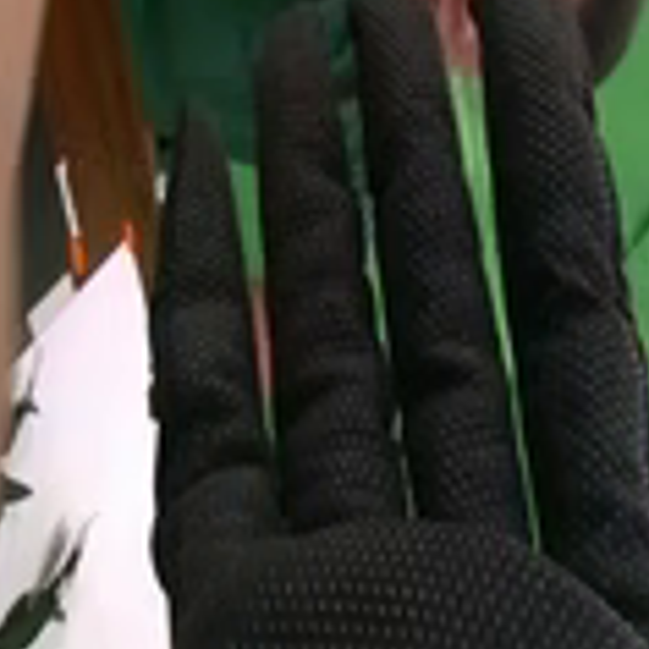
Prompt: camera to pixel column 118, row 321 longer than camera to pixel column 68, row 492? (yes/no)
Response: yes

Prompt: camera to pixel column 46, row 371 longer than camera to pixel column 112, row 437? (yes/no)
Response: no

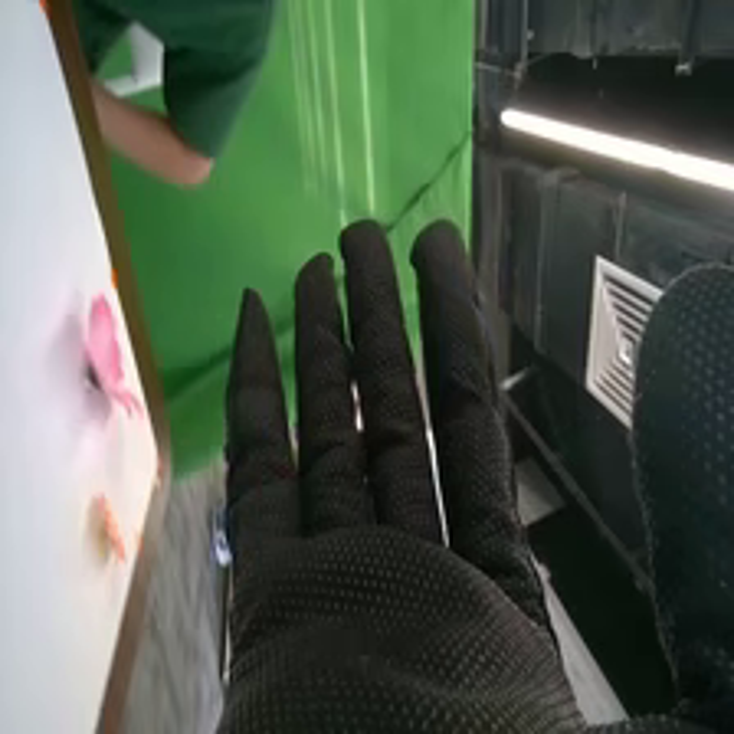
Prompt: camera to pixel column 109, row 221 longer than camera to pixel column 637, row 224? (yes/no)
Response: no

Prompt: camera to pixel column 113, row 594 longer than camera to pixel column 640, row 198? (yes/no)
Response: no

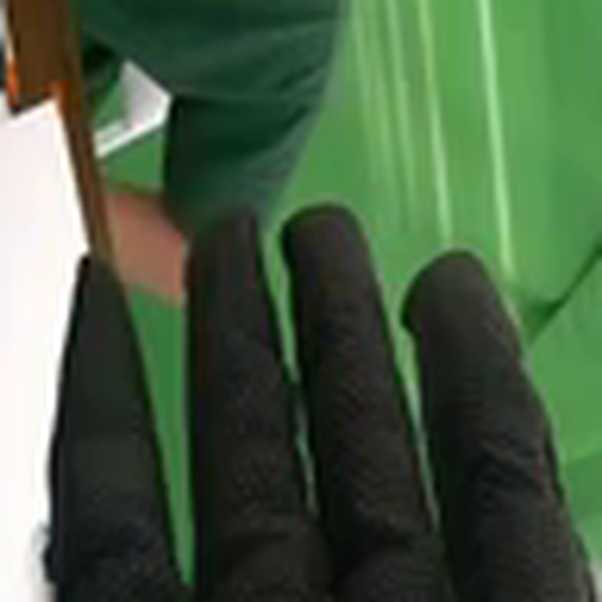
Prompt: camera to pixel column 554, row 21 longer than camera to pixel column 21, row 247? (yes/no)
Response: yes

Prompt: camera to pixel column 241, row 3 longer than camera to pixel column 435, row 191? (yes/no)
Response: no

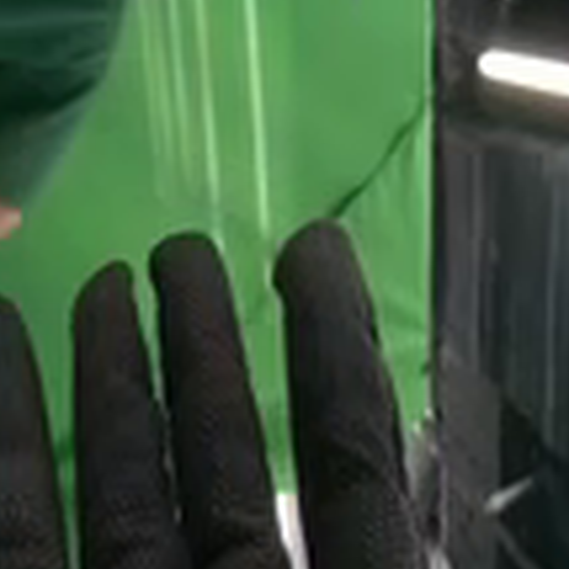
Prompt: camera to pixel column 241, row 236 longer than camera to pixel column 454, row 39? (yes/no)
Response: no

